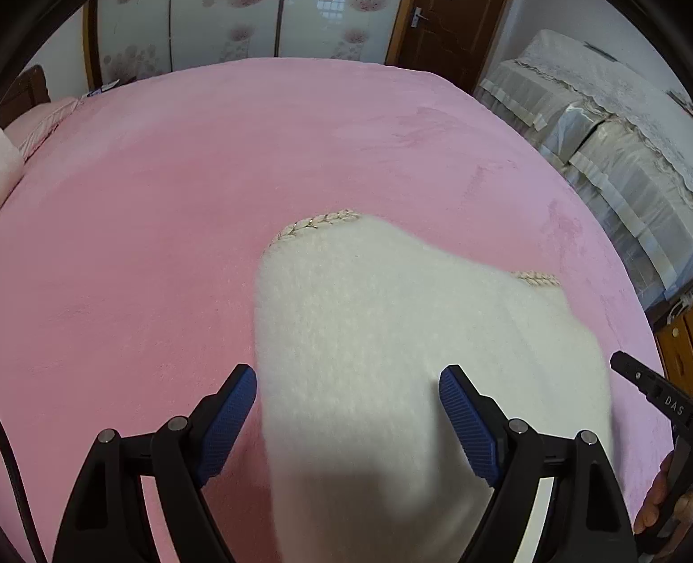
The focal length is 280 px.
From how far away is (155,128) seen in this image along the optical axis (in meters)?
0.375

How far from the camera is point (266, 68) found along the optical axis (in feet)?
2.186

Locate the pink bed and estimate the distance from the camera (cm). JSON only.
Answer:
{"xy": [166, 216], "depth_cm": 24.3}

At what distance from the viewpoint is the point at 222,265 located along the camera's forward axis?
21.7 cm

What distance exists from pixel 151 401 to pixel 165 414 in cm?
1.5

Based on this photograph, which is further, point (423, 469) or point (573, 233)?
point (573, 233)

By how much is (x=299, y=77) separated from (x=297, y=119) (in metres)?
0.363

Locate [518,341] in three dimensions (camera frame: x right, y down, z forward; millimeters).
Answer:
(120, 40, 162)

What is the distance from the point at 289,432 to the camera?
0.118 meters

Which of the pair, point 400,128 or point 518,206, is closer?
point 518,206

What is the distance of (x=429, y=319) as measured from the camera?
6.02 inches

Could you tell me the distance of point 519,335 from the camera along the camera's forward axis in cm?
16.6

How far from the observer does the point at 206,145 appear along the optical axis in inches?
13.17

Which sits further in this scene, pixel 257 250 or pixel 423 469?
pixel 257 250

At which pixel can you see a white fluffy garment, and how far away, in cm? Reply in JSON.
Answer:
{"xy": [390, 342], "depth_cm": 13.9}

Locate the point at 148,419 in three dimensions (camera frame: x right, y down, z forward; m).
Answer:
(-0.133, 0.090, 0.132)

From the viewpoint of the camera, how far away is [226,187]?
279 millimetres

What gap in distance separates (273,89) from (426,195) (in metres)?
0.481

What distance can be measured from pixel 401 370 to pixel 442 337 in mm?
35
